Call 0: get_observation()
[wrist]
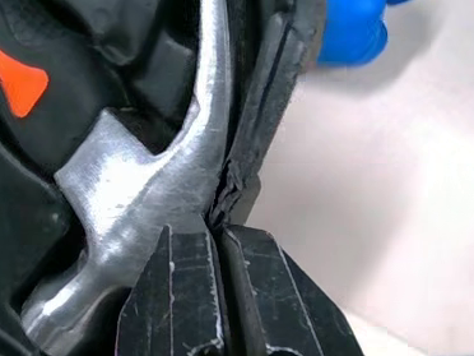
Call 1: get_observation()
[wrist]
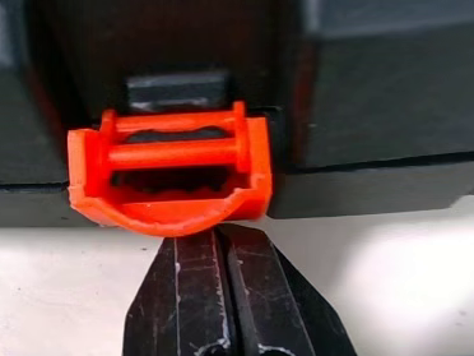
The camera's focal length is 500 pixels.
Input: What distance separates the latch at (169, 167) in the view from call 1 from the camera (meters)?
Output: Its depth is about 0.075 m.
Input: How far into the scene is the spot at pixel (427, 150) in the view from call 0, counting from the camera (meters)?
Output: I'd say 0.274 m.
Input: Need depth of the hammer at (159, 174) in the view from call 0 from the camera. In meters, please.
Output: About 0.112 m from the camera.
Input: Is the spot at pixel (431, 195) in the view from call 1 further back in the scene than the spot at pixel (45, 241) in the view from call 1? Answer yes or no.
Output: No
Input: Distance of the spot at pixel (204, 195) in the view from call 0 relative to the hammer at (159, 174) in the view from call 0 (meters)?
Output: My estimate is 0.011 m.
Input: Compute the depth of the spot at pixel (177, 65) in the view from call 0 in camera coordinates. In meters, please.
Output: Depth: 0.114 m.
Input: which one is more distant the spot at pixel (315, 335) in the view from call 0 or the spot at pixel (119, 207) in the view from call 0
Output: The spot at pixel (119, 207) in the view from call 0 is farther.
